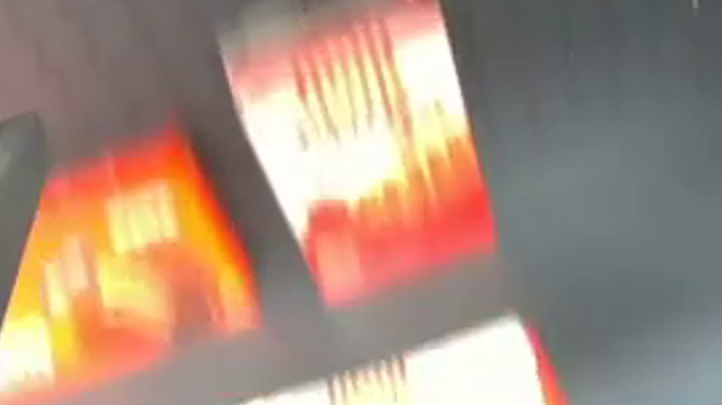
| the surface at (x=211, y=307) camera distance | 43.0 centimetres |
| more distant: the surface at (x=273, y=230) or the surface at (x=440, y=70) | the surface at (x=273, y=230) |
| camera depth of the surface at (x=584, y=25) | 44.6 centimetres |
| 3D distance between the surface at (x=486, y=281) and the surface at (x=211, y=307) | 13.4 centimetres |
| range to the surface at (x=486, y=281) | 43.5 centimetres |
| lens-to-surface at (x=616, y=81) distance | 47.2 centimetres |
